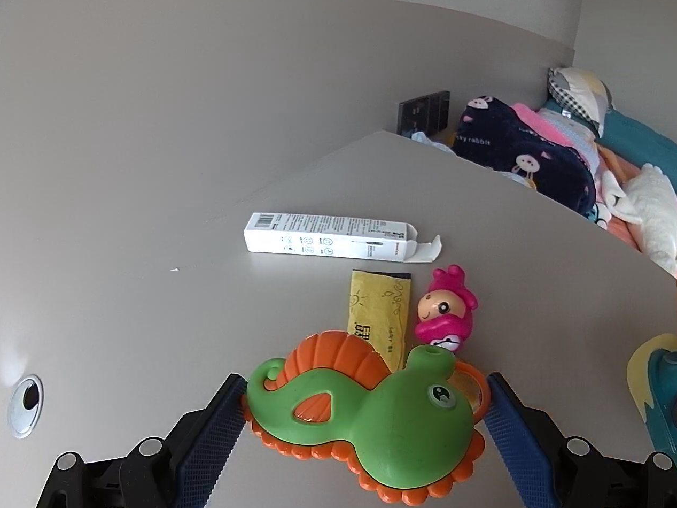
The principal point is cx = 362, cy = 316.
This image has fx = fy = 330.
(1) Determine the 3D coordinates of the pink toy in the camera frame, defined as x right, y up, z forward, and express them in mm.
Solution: (51, -5, 208)
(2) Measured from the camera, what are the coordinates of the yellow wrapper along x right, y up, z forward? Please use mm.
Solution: (9, 1, 238)
